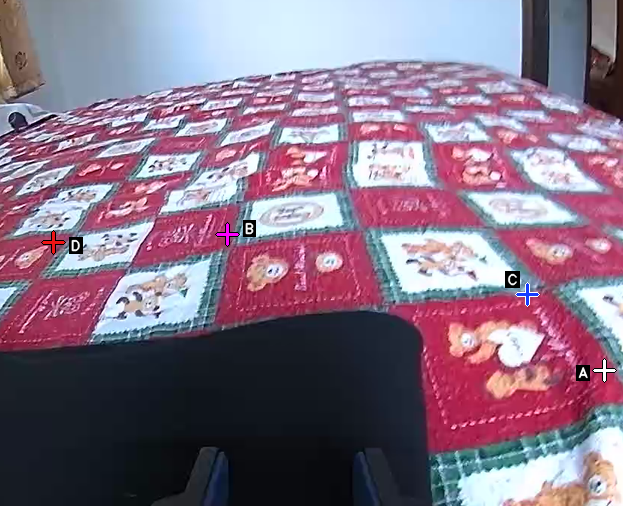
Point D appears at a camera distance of 16 inches.
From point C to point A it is 3 inches.
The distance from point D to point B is 7 inches.
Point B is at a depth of 15 inches.
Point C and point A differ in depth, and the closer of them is point A.
